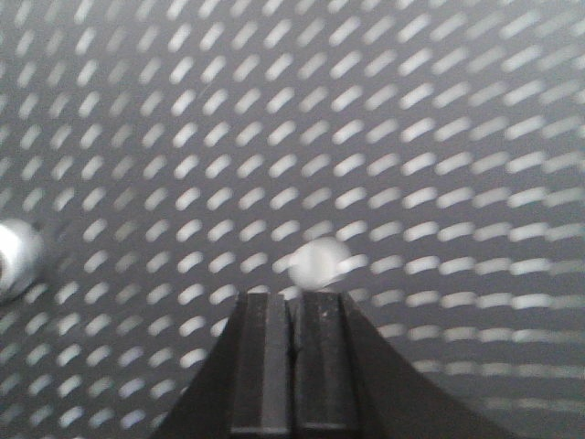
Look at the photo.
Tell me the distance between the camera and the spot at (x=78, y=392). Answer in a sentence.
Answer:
The distance between the lens and the spot at (x=78, y=392) is 225 millimetres.
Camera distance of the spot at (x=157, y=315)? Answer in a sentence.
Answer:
The spot at (x=157, y=315) has a depth from the camera of 215 millimetres.
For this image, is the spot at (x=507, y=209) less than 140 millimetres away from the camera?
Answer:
no
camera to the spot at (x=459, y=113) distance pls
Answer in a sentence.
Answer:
The spot at (x=459, y=113) appears at a camera distance of 200 millimetres.
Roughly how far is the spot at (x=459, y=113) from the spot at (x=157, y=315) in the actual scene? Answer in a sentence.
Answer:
Going straight from the spot at (x=459, y=113) to the spot at (x=157, y=315) covers 166 millimetres.
